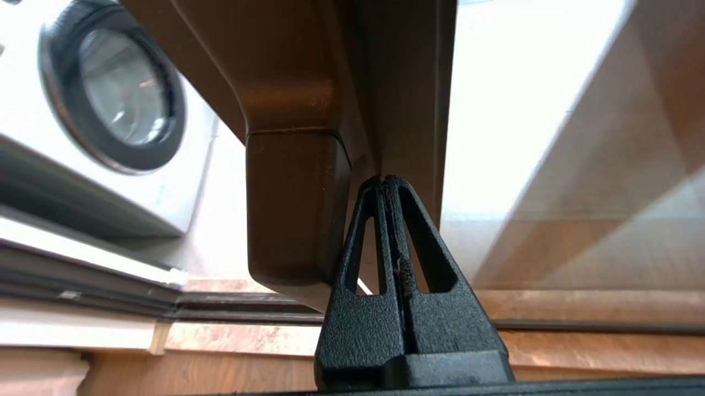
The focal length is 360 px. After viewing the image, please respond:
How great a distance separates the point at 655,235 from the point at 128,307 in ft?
5.209

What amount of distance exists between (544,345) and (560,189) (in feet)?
1.544

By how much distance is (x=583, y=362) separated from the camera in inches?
38.40

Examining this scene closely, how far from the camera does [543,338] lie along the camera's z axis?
3.373ft

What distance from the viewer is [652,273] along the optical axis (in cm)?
99.6

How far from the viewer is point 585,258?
3.457 ft

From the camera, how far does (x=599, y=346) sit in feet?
3.233

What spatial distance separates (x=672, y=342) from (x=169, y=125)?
169.7 centimetres

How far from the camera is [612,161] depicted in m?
1.066

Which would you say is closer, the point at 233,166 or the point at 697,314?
the point at 697,314

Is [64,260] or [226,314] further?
[226,314]

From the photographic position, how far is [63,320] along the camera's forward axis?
860 mm

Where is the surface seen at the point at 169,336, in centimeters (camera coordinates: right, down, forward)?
(-65.8, 48.8, 127.3)

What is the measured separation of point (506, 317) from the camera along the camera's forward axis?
1.047 m

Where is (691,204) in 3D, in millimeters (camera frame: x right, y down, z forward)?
(984, 8, 1009)

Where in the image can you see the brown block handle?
(297, 209)

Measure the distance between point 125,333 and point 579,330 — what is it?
136.8 cm

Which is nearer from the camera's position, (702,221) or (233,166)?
(702,221)
